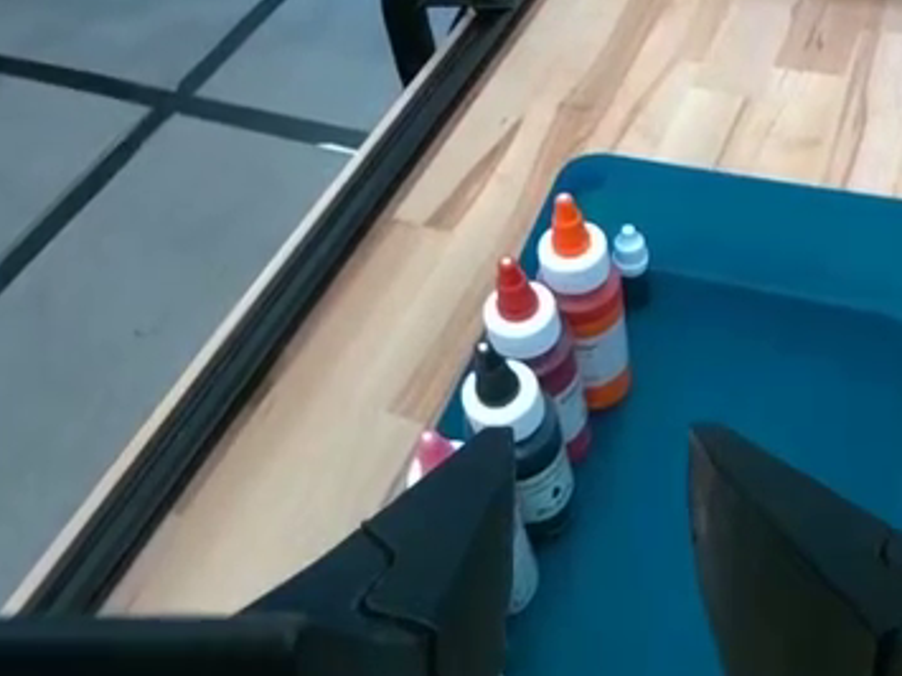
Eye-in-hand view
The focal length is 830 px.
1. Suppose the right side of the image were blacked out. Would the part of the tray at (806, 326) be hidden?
yes
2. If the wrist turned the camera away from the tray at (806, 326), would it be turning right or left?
left
